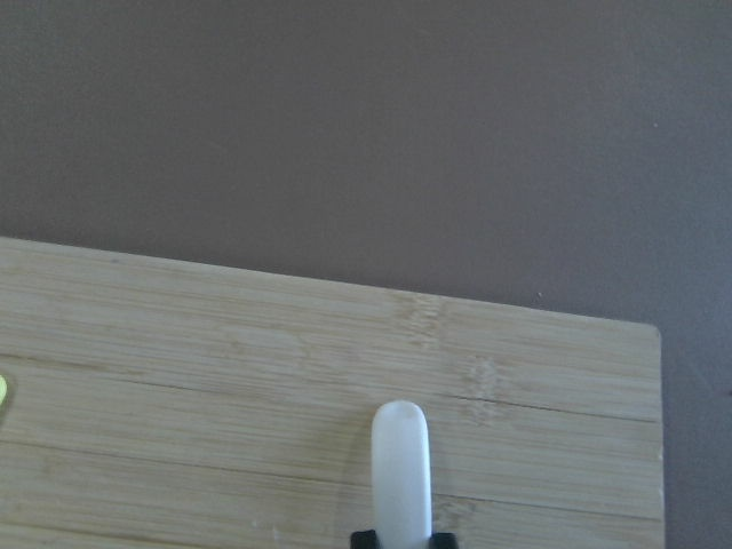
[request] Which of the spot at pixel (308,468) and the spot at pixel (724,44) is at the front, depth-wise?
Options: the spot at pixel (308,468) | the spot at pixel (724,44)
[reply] the spot at pixel (308,468)
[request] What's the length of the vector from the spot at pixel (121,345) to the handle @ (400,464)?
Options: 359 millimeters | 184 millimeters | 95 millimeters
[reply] 95 millimeters
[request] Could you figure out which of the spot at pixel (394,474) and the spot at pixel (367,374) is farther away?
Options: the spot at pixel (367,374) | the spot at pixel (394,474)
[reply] the spot at pixel (367,374)
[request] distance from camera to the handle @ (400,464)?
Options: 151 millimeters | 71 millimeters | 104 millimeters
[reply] 151 millimeters
